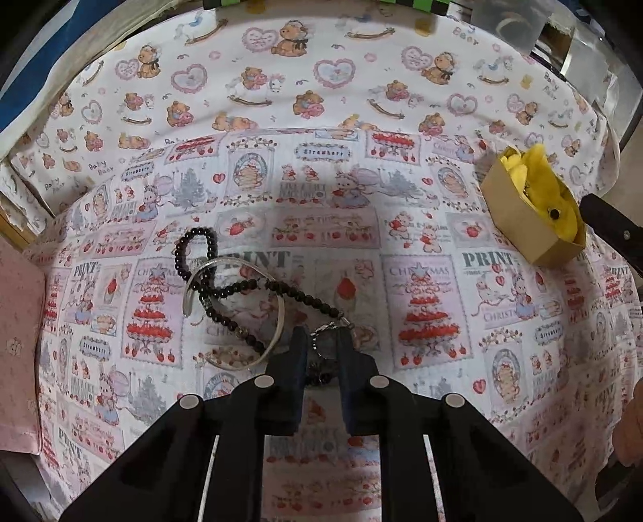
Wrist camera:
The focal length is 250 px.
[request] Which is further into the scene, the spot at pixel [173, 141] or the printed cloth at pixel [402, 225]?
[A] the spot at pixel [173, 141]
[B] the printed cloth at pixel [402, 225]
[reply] [A]
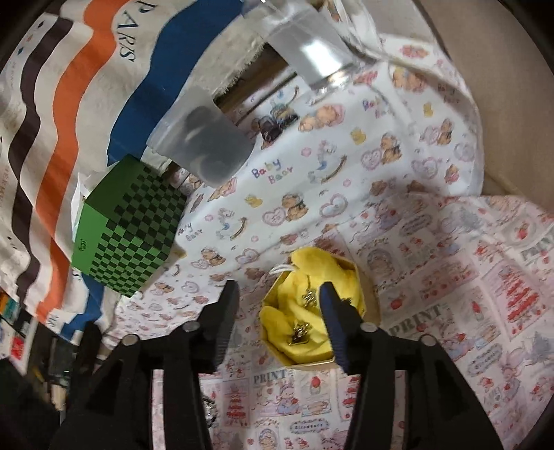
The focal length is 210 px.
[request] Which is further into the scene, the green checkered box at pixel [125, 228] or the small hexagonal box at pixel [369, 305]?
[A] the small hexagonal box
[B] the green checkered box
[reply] [B]
